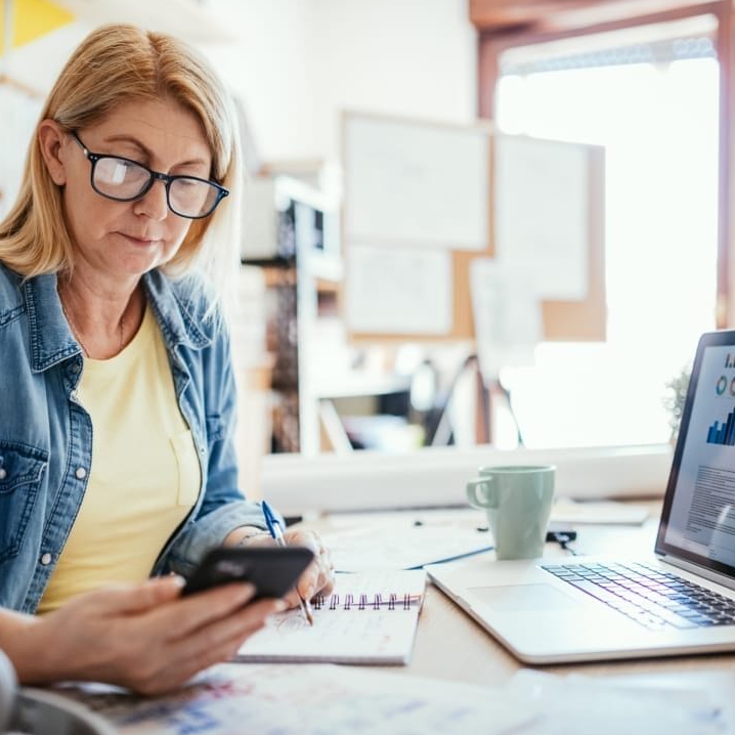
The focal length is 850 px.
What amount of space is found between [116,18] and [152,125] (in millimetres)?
1476

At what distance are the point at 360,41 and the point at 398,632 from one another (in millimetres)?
3423

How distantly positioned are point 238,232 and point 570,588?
654mm

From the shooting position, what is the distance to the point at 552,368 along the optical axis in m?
3.59

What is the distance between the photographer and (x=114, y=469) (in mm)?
971

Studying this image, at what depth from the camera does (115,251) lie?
956 millimetres

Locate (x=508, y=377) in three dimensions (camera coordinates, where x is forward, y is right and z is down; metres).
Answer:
(3.63, 0.60, 0.04)

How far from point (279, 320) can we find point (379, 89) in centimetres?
163

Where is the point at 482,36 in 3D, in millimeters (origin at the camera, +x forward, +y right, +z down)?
(3634, 494, -1419)

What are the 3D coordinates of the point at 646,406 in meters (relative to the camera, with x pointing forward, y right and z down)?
(3.45, 1.14, 0.16)

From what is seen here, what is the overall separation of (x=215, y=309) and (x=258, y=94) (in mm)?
2342

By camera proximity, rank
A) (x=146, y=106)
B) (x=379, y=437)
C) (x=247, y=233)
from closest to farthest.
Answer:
(x=146, y=106) → (x=247, y=233) → (x=379, y=437)

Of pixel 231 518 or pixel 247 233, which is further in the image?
pixel 247 233

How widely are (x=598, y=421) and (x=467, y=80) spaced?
1.54 m

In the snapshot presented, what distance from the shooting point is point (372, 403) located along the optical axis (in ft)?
11.3

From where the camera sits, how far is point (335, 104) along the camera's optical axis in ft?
12.3

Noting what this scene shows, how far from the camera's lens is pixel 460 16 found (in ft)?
11.7

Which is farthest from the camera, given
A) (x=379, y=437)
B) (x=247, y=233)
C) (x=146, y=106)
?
(x=379, y=437)

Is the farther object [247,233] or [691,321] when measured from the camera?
[691,321]

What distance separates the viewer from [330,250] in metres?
2.91

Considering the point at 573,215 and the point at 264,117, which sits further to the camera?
the point at 264,117

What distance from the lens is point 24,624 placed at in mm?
574

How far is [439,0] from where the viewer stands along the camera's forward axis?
11.7 feet
